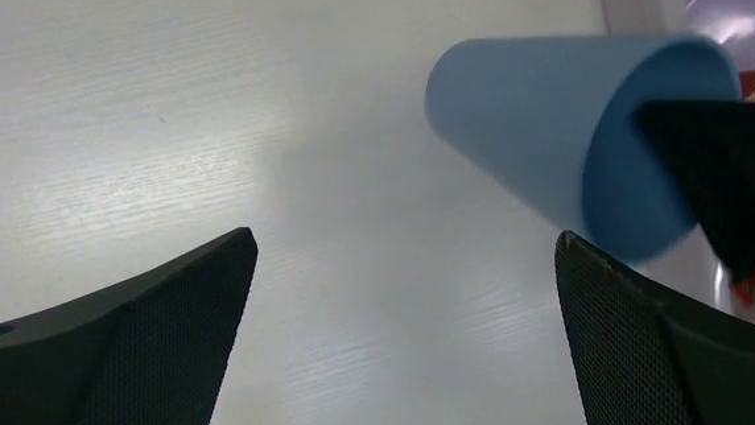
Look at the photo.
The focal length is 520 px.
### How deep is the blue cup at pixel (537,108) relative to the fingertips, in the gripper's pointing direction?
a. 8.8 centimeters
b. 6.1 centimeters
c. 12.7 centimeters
b

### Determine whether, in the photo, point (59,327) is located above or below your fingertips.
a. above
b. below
b

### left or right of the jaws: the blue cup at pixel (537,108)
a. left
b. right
b

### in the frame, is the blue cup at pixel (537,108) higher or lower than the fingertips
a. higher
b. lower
a

